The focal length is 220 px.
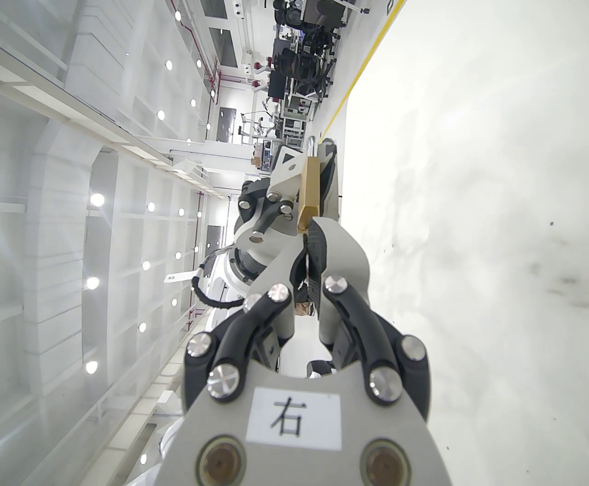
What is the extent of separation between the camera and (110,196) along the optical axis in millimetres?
4127

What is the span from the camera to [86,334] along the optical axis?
12.554ft

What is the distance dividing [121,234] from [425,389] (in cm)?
569.3

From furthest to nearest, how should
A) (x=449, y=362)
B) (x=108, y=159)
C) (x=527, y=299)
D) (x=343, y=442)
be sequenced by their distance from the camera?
(x=108, y=159)
(x=449, y=362)
(x=527, y=299)
(x=343, y=442)

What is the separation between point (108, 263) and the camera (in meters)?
4.102

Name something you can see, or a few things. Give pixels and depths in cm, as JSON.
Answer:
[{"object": "key", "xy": [302, 263], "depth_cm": 12.3}]

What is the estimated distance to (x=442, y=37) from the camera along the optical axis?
0.253 m

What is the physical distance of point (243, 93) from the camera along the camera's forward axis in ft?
21.644

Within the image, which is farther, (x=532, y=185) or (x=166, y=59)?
(x=166, y=59)

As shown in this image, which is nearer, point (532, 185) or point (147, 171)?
point (532, 185)

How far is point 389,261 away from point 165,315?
7.199 metres

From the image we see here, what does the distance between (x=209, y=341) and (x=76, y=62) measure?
5.185 meters

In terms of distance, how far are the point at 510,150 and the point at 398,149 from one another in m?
0.184

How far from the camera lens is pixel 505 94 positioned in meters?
0.177

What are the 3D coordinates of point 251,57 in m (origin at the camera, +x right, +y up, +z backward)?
(-1.309, 4.859, -5.985)

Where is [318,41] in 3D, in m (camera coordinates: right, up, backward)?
(0.386, 3.533, -3.966)

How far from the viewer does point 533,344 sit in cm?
14.5

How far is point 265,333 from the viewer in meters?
0.088
